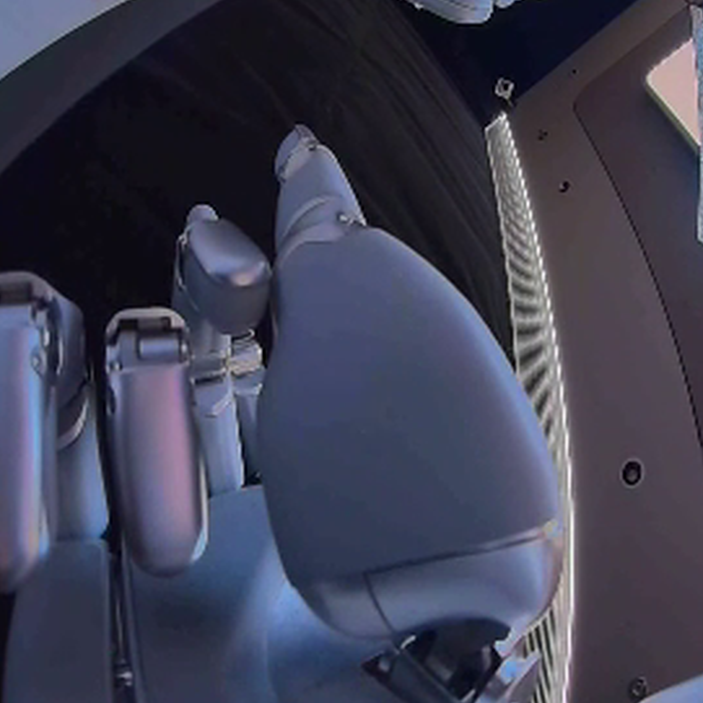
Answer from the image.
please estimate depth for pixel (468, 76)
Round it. Maybe 2.3 metres.
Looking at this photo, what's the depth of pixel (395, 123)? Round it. The depth is 1.4 metres.
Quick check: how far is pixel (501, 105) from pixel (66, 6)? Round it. Best guess: 3.0 metres.
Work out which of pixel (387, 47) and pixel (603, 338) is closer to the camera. It looks like pixel (603, 338) is nearer.
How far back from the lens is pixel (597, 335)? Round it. Looks like 1.3 metres.
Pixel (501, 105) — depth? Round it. Somewhere near 2.4 metres.
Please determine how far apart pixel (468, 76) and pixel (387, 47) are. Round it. That's roughly 1.0 metres.
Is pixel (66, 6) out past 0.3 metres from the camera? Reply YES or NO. NO
